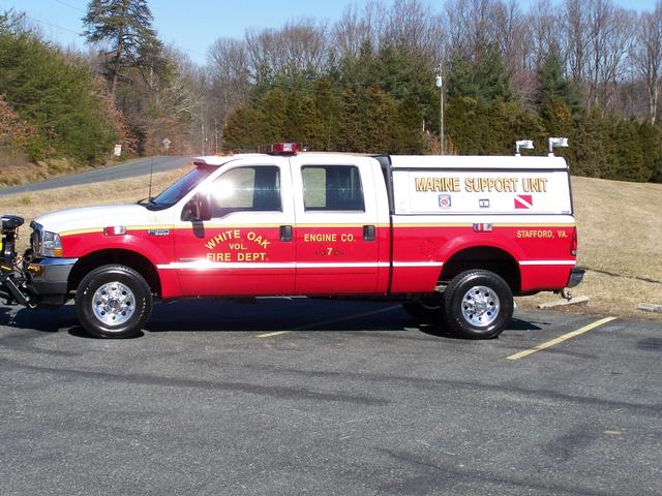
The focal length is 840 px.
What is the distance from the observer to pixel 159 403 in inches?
251

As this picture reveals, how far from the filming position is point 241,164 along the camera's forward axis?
8.94 meters

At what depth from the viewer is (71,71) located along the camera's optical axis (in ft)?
193

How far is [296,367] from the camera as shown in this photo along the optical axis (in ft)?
25.1

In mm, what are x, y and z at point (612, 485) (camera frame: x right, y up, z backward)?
(1632, -1374, -4875)

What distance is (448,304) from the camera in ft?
30.4

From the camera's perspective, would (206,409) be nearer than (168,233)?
Yes

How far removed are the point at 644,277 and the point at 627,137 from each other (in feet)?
138

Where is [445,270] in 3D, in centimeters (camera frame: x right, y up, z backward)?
(130, -25, -960)

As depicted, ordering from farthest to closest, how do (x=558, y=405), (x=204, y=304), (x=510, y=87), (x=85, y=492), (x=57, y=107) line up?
(x=510, y=87)
(x=57, y=107)
(x=204, y=304)
(x=558, y=405)
(x=85, y=492)

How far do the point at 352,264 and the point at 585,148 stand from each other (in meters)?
46.6

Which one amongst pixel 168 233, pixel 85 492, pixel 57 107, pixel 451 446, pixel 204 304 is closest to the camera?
pixel 85 492

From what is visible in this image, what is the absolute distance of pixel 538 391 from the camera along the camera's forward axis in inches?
276

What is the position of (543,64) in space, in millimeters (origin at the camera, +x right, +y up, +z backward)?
(16896, 14594, -66938)

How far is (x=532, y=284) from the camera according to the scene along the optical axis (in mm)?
9422

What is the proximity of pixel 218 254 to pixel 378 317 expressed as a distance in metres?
2.81

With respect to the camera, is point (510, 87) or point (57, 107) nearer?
point (57, 107)

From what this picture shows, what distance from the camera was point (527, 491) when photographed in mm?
4758

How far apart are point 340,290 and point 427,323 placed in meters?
1.79

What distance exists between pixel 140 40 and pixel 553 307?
67877 millimetres

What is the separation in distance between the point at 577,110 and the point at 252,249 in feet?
191

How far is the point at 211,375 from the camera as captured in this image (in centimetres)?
728
